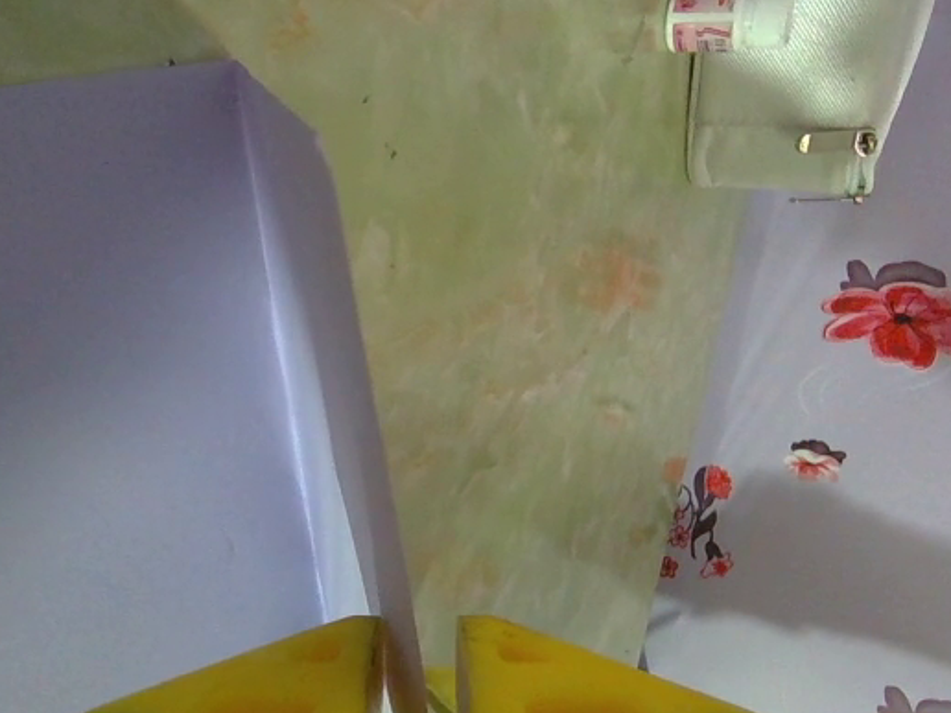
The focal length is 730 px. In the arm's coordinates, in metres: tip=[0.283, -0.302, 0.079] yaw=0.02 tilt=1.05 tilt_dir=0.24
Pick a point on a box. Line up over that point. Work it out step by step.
Box: pixel (61, 362)
Spot straight below the gripper: (103, 484)
Offset right in the image ≈ -0.005 m
Offset up in the image ≈ 0.024 m
Image right, in the arm's axes = (cos(yaw), sin(yaw)) = (cos(0.02), sin(0.02)) = (1.000, 0.020)
Image up, in the arm's axes = (-sin(yaw), cos(yaw)) = (-0.020, 1.000)
Move = offset right × image right + offset up × image up = -0.005 × (1.000, 0.020) + 0.024 × (-0.020, 1.000) = (-0.005, 0.024) m
Target = tip + move = (0.283, -0.302) + (-0.005, 0.024) = (0.278, -0.278) m
Distance to move = √((-0.005)² + 0.024²) = 0.025 m
Lined up before the move (within 0.02 m)? 0.025 ≥ 0.02, so no
